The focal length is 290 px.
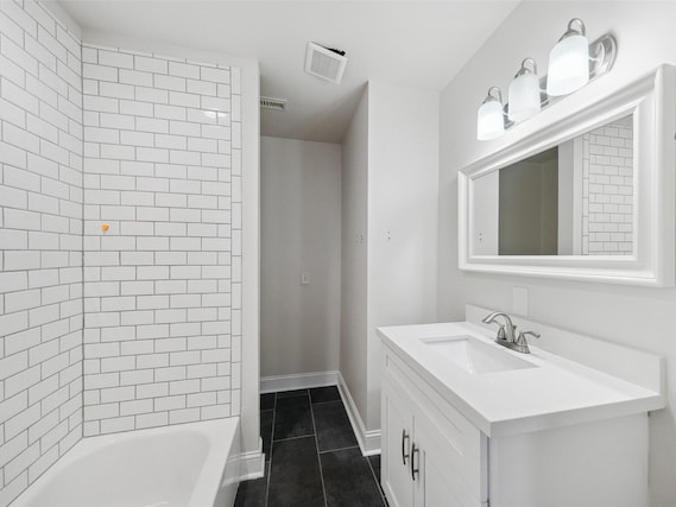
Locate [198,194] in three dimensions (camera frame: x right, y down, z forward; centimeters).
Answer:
(-79, -34, 170)

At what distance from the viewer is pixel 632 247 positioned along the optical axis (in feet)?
2.72

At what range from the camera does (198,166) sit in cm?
169

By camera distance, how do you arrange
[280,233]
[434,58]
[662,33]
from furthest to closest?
1. [280,233]
2. [434,58]
3. [662,33]

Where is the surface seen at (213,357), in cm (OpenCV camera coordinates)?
(-72, 61, 172)

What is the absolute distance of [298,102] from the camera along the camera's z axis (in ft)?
7.21

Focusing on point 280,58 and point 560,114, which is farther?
point 280,58

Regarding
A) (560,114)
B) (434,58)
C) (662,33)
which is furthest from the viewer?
(434,58)

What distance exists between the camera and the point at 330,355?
2911mm

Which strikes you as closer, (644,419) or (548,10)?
(644,419)

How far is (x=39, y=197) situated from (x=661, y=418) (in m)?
2.40

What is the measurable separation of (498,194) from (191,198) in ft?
5.46

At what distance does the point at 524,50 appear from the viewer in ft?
4.14

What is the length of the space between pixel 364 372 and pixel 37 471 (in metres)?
1.60

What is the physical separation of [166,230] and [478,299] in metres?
1.77

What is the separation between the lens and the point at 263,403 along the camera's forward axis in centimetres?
255

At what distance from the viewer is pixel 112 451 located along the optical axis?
153 centimetres

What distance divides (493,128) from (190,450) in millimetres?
2246

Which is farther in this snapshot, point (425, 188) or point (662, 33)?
point (425, 188)

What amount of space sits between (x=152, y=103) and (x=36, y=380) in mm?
1439

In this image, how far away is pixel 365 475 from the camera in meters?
1.67

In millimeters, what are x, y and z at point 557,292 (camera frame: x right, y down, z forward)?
(863, 154, 1090)

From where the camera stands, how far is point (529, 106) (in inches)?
44.1
